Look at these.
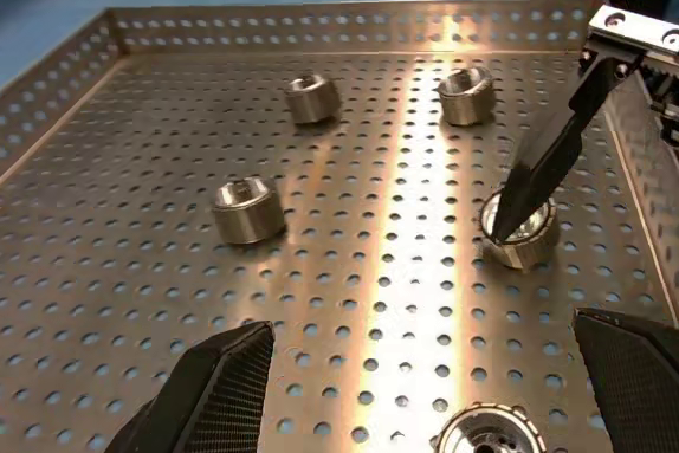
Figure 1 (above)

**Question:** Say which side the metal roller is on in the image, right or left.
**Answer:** right

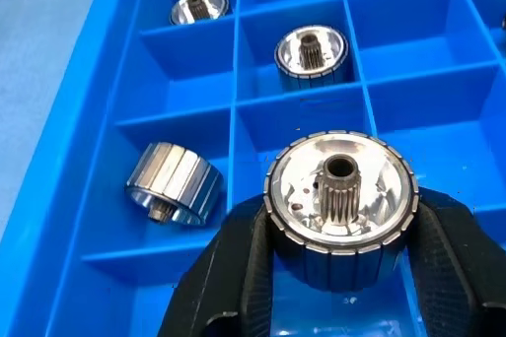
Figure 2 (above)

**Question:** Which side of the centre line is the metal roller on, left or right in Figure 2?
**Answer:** right

